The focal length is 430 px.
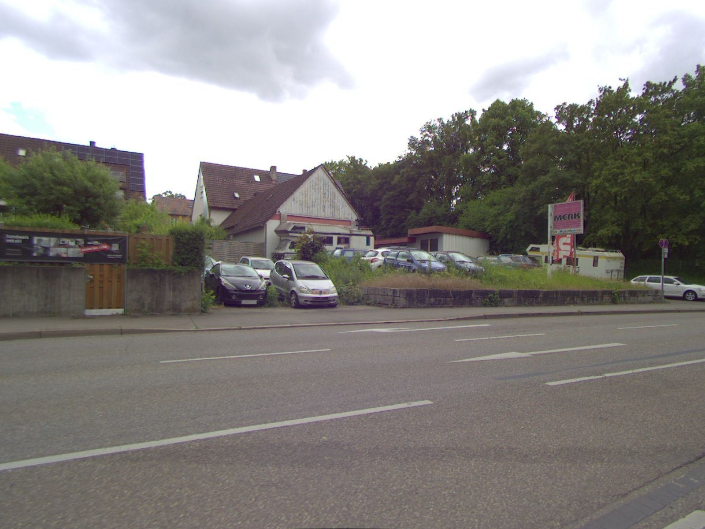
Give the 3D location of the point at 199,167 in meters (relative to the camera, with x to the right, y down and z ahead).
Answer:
(-17.65, -10.70, 49.78)

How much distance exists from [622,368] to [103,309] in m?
11.8

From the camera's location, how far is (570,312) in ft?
51.2

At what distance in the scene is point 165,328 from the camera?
31.2 feet

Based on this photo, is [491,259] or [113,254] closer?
[113,254]

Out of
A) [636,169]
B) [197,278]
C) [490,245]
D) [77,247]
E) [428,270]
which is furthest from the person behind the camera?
[490,245]

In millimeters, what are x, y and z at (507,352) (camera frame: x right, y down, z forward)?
(2766, 1513, 7771)

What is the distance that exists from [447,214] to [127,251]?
4207cm

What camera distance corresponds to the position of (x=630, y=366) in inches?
271

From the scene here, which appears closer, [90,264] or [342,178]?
[90,264]

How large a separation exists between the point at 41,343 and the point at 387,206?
53.8 m

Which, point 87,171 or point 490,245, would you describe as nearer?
point 87,171

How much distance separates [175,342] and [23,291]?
561 cm

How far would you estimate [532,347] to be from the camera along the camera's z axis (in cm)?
839

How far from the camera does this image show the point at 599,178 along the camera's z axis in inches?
1322

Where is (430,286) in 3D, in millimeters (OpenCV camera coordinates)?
(2899, 795, 16272)

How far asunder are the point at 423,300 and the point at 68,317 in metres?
11.1

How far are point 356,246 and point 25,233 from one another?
17.2 m

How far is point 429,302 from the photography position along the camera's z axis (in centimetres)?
1615

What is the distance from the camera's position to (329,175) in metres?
33.2

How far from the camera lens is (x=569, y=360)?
23.7ft

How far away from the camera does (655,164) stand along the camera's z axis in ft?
104

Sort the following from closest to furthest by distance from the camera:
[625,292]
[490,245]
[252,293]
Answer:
[252,293], [625,292], [490,245]
